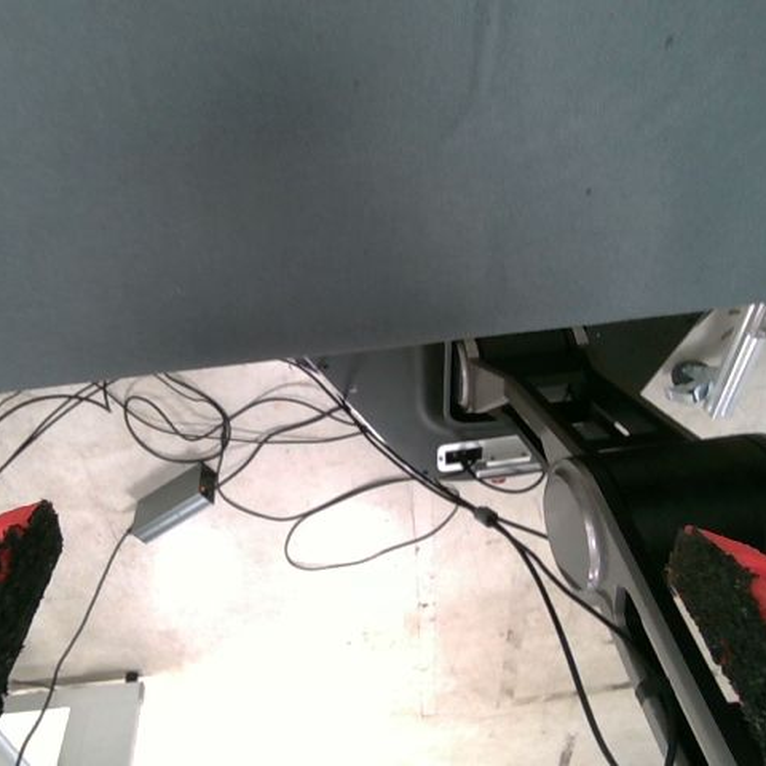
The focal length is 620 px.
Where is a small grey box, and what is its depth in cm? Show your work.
Position in the image: (184, 495)
Edges: (131, 527), (216, 476)
Size in the image = sqrt((216 - 131)^2 + (527 - 476)^2) = 99 px
Physical size ≈ 22.5 cm
Distance from the camera = focal length * physical size / size in the image = 620 * 22.5 / 99 = 140.9 cm
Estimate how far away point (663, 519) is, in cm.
45.5
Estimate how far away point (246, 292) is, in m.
0.179
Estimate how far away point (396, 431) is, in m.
0.944
